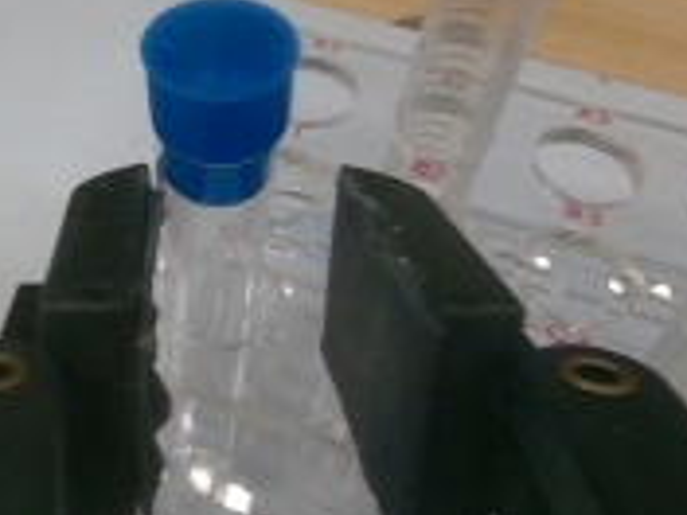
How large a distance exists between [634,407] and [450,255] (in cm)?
2.2

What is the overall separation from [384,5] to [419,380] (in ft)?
0.863

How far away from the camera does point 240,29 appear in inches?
2.89

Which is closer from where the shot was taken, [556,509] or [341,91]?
[556,509]

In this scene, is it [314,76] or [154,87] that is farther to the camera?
[314,76]

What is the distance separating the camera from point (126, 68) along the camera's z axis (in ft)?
0.824

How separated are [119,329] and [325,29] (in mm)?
222

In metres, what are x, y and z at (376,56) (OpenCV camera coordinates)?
(0.010, -0.063, 0.272)

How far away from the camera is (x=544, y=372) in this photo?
74 millimetres

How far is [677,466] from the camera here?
0.066 m

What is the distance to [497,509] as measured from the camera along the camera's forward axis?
0.272 ft

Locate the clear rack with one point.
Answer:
[583, 255]

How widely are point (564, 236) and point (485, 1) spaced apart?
0.042m

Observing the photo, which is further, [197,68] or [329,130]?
[329,130]

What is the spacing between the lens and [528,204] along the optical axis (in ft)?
0.499

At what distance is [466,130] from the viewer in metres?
0.145

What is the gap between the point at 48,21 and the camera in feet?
0.847

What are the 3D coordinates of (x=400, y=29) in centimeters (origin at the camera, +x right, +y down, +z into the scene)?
(1.8, -7.5, 28.2)
